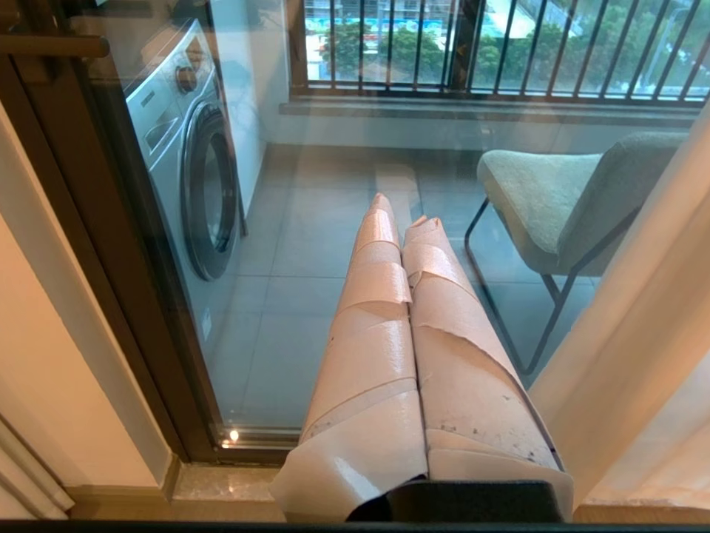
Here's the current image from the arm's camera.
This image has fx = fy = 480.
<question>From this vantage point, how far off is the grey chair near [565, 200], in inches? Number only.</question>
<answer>26.6</answer>
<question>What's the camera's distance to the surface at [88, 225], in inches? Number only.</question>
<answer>26.0</answer>
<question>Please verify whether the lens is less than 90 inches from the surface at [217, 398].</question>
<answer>yes</answer>
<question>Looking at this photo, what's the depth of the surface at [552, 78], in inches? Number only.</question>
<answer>22.3</answer>
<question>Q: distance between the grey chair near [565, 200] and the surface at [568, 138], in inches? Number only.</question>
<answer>3.8</answer>
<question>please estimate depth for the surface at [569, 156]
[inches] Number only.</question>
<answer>24.9</answer>
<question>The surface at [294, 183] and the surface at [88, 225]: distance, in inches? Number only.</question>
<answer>11.4</answer>
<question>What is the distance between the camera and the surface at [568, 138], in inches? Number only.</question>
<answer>24.2</answer>
